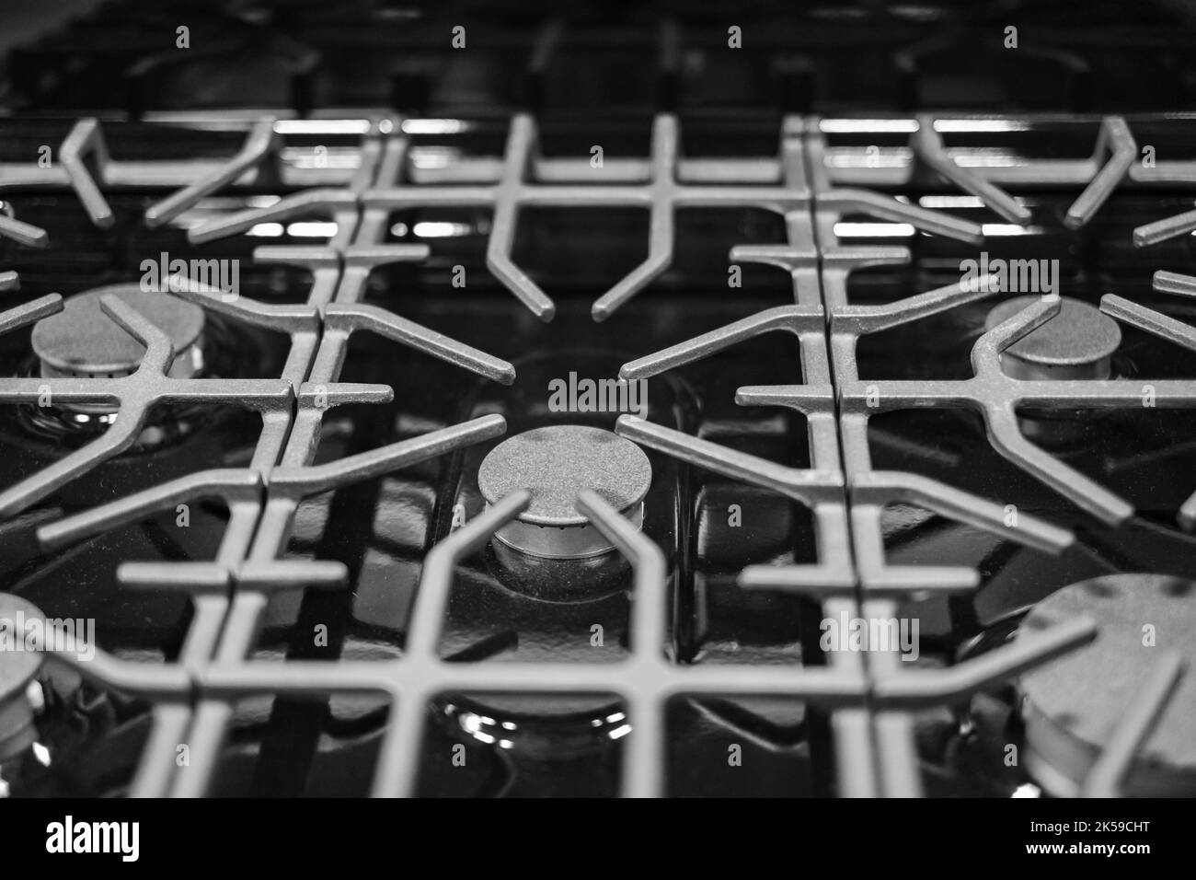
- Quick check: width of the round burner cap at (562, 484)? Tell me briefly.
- I'd estimate 6.9cm.
